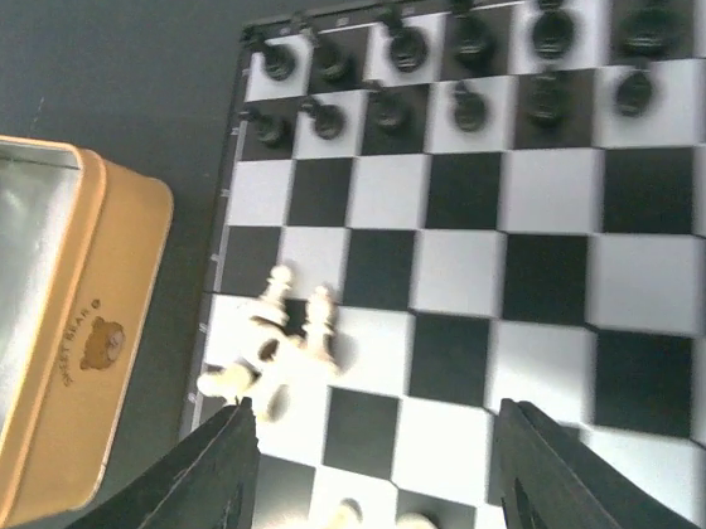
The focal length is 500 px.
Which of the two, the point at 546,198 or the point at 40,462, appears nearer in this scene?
the point at 546,198

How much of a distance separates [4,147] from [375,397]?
0.868ft

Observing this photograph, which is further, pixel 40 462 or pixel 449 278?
pixel 40 462

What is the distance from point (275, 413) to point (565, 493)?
0.16m

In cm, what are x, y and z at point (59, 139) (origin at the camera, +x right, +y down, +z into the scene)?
(-19.3, -8.3, 32.4)

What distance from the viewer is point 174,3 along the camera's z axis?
0.996ft

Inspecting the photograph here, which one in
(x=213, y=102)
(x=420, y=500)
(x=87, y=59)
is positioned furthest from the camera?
(x=87, y=59)

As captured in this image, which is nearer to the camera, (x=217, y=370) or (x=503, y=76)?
(x=503, y=76)

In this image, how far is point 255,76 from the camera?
0.801 feet

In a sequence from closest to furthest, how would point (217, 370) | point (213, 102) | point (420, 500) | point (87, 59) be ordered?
point (420, 500) < point (217, 370) < point (213, 102) < point (87, 59)

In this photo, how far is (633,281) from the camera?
161mm

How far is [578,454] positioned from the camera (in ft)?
0.22

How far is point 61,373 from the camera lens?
0.23 meters

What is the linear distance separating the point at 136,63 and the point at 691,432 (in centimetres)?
33.7

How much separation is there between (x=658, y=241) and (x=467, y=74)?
0.10m

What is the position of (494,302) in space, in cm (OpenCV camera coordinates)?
(5.1, 1.4, 17.7)

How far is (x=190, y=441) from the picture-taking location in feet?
0.24

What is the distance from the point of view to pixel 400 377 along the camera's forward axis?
18.7 cm

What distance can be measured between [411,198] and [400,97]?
4.5cm

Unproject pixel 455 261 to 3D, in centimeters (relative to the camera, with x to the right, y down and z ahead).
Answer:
(3.9, -0.1, 18.6)

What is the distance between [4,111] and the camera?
0.36 metres

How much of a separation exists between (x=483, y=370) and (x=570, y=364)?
0.03 meters

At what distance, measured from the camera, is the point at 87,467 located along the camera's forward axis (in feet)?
0.82
